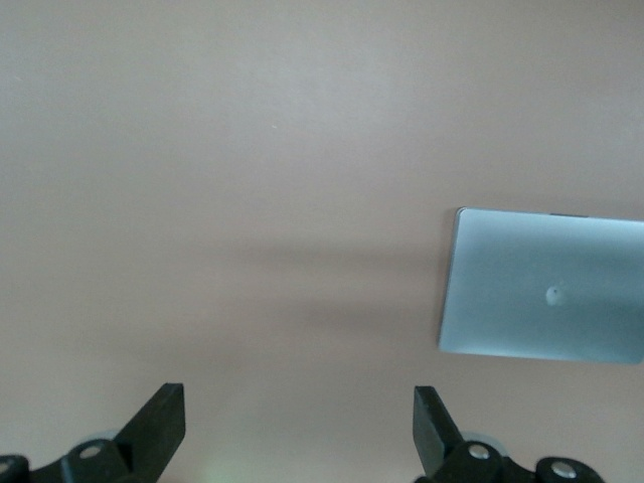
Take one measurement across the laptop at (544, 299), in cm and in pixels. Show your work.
True span ≈ 21.2 cm
Opposite edges: (540, 358), (551, 213)
Span in pixels = √((551 - 540)² + (358 - 213)²) = 145 px
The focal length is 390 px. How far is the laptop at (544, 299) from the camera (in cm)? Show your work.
Depth = focal length × true span / span in pixels = 390 × 21.2 / 145 = 57.0 cm
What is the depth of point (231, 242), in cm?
53.5
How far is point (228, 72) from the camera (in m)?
0.49
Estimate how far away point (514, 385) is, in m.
0.58
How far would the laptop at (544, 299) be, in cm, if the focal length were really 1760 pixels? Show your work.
Depth = focal length × true span / span in pixels = 1760 × 21.2 / 145 = 257.3 cm
